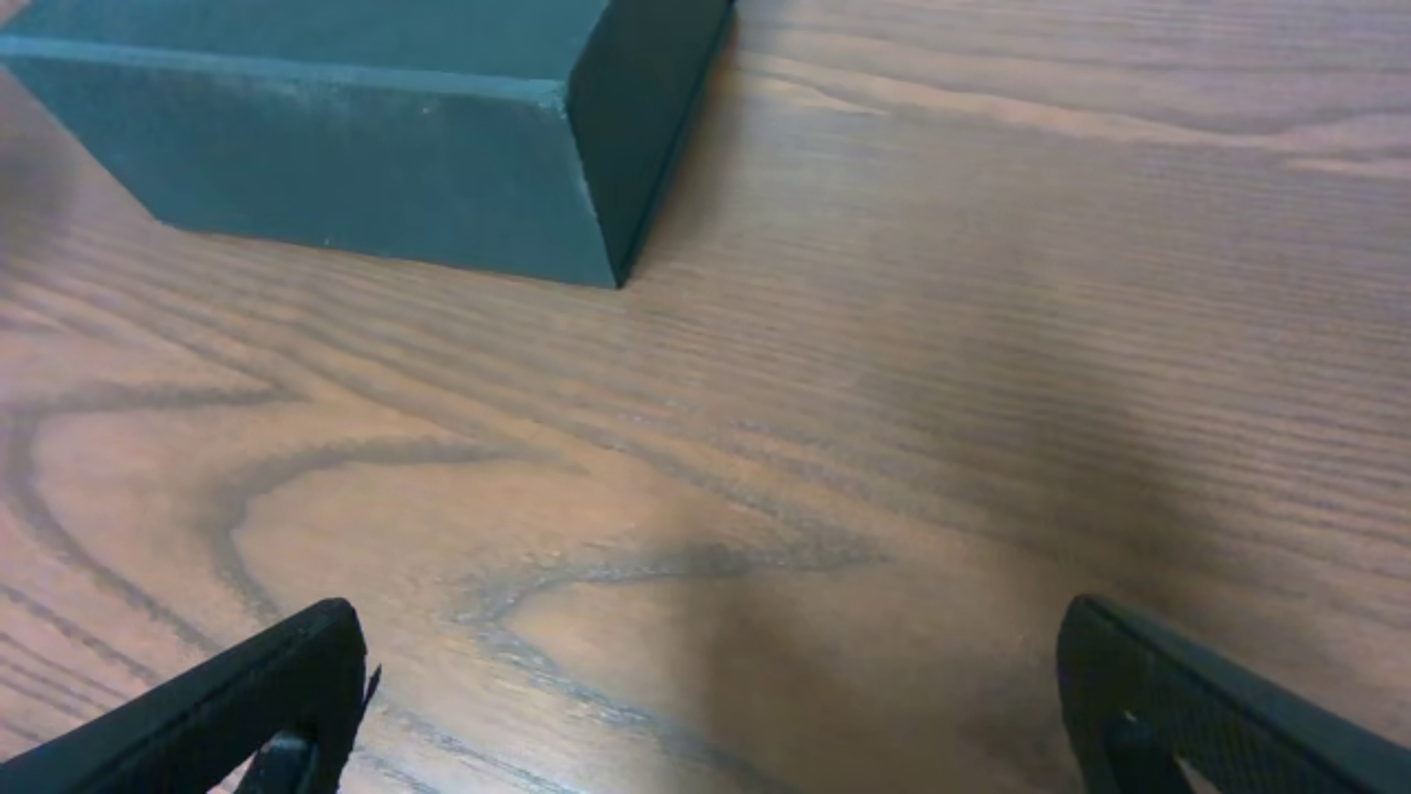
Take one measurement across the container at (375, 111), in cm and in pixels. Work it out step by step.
Physical size ≈ 21.9 cm
Edges: (82, 144), (686, 144)
Size in pixels = 686 − 82 = 604 px
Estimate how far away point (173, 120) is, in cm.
23.1
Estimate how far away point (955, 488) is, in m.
0.201
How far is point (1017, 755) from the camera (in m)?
0.166
